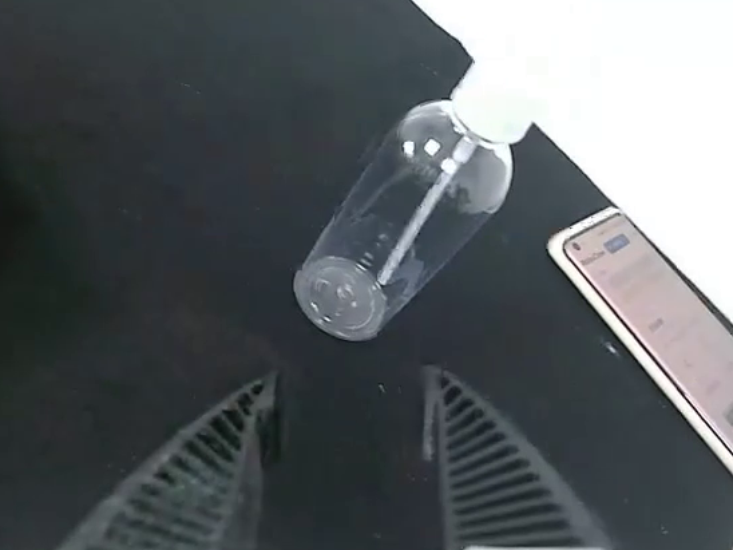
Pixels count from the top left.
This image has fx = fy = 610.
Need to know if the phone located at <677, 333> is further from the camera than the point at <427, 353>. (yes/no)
yes
